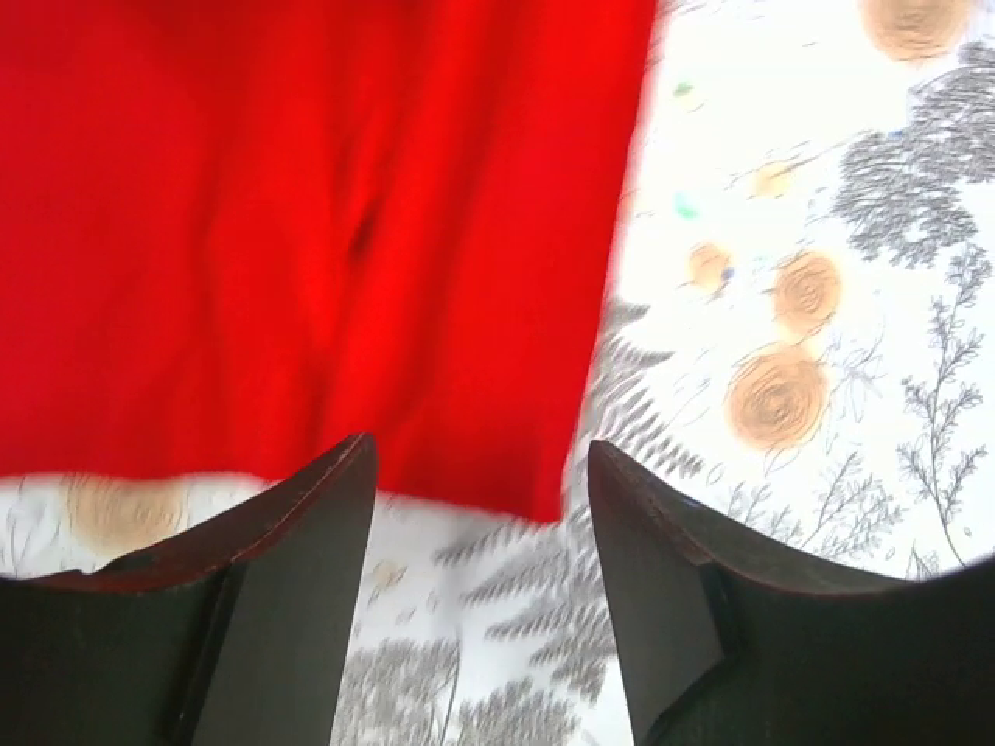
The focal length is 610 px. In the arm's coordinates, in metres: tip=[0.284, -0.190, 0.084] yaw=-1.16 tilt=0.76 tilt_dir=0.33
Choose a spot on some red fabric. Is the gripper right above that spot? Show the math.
Red fabric: at (299, 224)
Going straight down, the gripper lands at: (467, 408)
Gap right in the picture ~ -0.055 m
Gap up in the picture ~ 0.062 m
Picture right, in the arm's axes = (cos(yaw), sin(yaw)) = (cos(-1.16), sin(-1.16)) = (0.399, -0.917)
Picture up, in the arm's axes = (-sin(yaw), cos(yaw)) = (0.917, 0.399)
Move = gap right * picture right + gap up * picture up = -0.055 * (0.399, -0.917) + 0.062 * (0.917, 0.399) = (0.035, 0.075) m
Target = tip + move = (0.284, -0.190) + (0.035, 0.075) = (0.319, -0.115) m
Length of the move = sqrt(0.035**2 + 0.075**2) = 0.083 m
Lined up (within 0.02 m)? 0.083 >= 0.02, so no
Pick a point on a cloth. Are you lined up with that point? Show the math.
Cloth: at (482, 645)
Going straight down, the gripper lands at: (467, 408)
Gap right in the picture ~ 0.007 m
Gap up in the picture ~ -0.092 m
Picture right, in the arm's axes = (cos(yaw), sin(yaw)) = (cos(-1.16), sin(-1.16)) = (0.399, -0.917)
Picture up, in the arm's axes = (-sin(yaw), cos(yaw)) = (0.917, 0.399)
Move = gap right * picture right + gap up * picture up = 0.007 * (0.399, -0.917) + (-0.092) * (0.917, 0.399) = (-0.082, -0.043) m
Target = tip + move = (0.284, -0.190) + (-0.082, -0.043) = (0.202, -0.233) m
Length of the move = sqrt((-0.082)**2 + (-0.043)**2) = 0.093 m
Lined up (within 0.02 m)? 0.093 >= 0.02, so no
